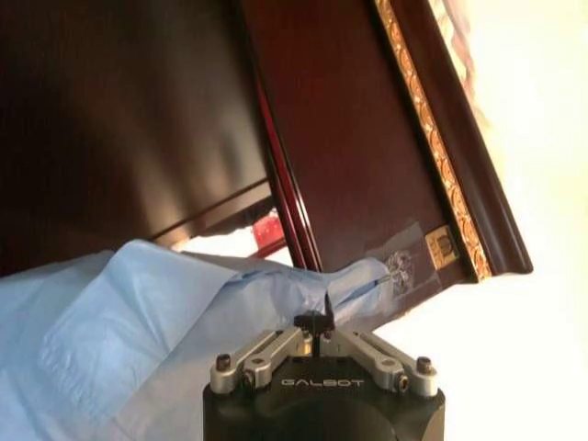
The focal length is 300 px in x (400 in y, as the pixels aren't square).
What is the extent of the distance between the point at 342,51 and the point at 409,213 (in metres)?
0.14

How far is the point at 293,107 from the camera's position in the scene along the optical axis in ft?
0.99

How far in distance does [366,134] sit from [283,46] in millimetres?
109

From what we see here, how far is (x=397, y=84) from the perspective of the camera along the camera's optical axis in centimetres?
30.4

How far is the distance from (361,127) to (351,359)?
196 mm

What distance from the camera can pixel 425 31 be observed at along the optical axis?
286mm

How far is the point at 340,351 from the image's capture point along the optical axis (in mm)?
168

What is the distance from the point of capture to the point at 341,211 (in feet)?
0.96

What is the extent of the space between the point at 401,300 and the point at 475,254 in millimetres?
74

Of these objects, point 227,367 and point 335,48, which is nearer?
point 227,367

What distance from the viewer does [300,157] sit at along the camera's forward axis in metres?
0.30

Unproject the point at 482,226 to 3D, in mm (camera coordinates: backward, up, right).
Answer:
(-271, -1, 169)

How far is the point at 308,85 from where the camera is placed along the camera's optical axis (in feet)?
1.00

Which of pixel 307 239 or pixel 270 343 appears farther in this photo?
pixel 307 239

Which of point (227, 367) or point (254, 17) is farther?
point (254, 17)

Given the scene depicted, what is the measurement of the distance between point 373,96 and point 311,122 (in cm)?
6.6

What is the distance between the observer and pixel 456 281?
0.924 feet

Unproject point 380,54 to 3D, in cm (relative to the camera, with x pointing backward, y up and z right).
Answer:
(-30.7, 13.2, 8.6)

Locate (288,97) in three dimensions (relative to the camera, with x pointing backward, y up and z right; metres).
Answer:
(-0.303, 0.097, -0.009)

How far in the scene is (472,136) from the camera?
0.27 m

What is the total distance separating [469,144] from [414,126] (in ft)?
0.17
